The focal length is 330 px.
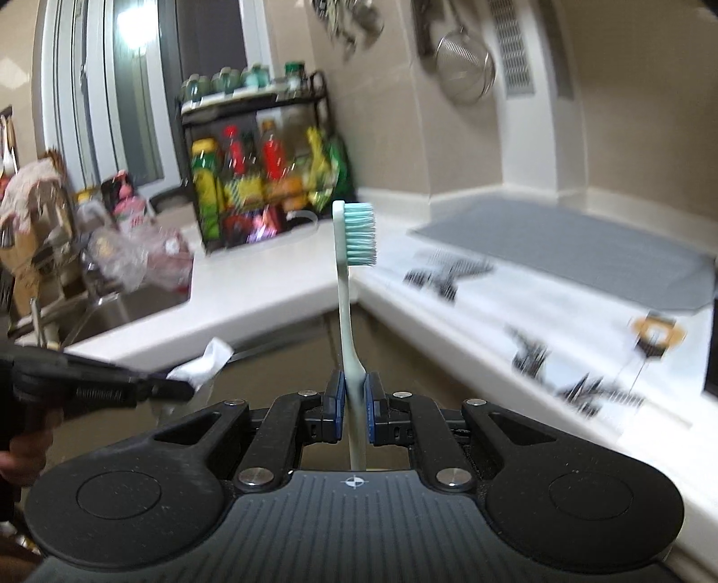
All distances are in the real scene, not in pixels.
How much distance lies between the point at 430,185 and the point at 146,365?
58.1 centimetres

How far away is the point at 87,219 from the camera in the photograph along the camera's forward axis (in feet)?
2.12

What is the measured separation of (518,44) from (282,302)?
2.280 ft

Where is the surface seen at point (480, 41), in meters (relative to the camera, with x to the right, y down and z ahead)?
(0.255, -0.534, 0.500)

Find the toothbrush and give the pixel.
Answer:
(347, 314)

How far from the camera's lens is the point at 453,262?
0.42 metres

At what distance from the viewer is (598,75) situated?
0.46m

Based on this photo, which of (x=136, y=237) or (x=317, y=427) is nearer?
(x=317, y=427)

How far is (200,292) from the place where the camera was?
529 millimetres

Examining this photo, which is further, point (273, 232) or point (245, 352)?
point (273, 232)

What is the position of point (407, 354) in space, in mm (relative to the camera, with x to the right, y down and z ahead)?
(68, 71, 438)

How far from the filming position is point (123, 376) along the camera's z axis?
0.617 ft

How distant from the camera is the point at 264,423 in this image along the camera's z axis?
0.08 m

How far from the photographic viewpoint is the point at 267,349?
1.514 ft

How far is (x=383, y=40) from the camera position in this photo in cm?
54.5

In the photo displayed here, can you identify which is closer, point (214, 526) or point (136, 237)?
point (214, 526)

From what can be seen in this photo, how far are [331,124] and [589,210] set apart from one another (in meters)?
0.71

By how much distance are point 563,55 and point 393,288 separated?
0.67 metres
